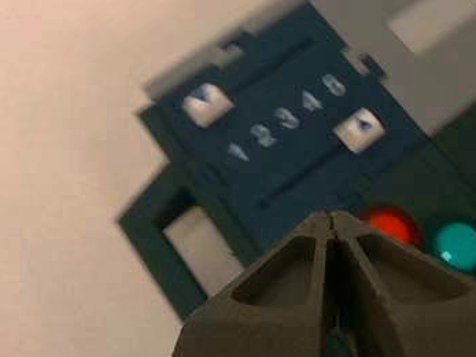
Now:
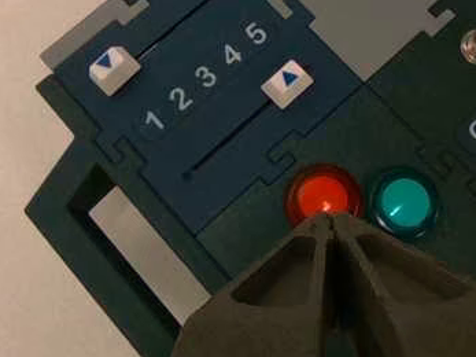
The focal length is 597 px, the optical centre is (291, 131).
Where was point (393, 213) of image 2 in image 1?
[447, 255]
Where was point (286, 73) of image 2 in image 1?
[362, 121]
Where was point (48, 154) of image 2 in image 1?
[124, 179]
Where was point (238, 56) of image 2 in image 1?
[317, 104]
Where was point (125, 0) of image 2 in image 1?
[221, 46]
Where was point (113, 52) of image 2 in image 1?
[207, 89]
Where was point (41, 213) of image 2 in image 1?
[134, 224]
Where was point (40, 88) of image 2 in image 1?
[140, 115]
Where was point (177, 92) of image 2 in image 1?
[262, 130]
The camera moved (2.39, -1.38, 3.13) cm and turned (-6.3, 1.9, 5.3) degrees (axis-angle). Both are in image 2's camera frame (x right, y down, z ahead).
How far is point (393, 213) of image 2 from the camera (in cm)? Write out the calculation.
Same point in image 1: (447, 255)
Lens distortion: small
Corrected for the turn = (447, 255) rotated by (6.3, -1.9, -5.3) degrees = (431, 174)
Parallax in y = 174 − 213 = -39 px
Pixels from centre = 174 − 131 = 43 px
Depth = (focal length × move down − pixels from centre × move ahead) ÷ parallax = (597 × (-1.38) − 43 × 3.13) ÷ (-39) = (-823.86 − 134.59) ÷ (-39) = -958.45 ÷ (-39) = 24.6 cm
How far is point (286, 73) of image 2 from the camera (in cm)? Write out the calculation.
Same point in image 1: (362, 121)
Lens distortion: small
Corrected for the turn = (362, 121) rotated by (6.3, -1.9, -5.3) degrees = (338, 50)
Parallax in x = 338 − 286 = 52 px
Pixels from centre = 338 − 291 = 47 px
Depth = (focal length × move right − pixels from centre × move ahead) ÷ parallax = (597 × 2.39 − 47 × 3.13) ÷ 52 = (1426.83 − 147.11) ÷ 52 = 1279.72 ÷ 52 = 24.6 cm
